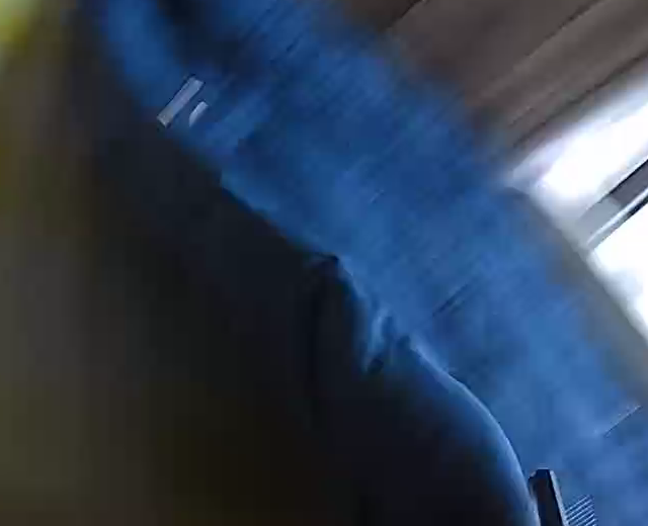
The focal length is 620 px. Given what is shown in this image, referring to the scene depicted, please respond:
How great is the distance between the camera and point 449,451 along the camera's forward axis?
0.089 metres

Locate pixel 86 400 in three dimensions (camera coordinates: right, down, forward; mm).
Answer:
(-79, 41, 190)

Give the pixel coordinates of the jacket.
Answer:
(365,237)

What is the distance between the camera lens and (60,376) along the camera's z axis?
0.189 m

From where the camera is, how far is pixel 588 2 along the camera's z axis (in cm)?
94.9

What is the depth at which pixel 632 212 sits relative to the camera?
53.90 inches

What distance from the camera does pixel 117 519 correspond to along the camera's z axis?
171 mm

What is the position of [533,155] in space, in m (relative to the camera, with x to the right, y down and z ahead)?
(0.330, -0.180, 0.963)

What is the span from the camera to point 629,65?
35.70 inches

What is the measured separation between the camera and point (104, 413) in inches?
7.52

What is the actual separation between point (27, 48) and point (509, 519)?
0.986 ft

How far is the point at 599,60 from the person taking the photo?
2.951ft

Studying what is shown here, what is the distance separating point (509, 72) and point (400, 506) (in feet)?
3.052
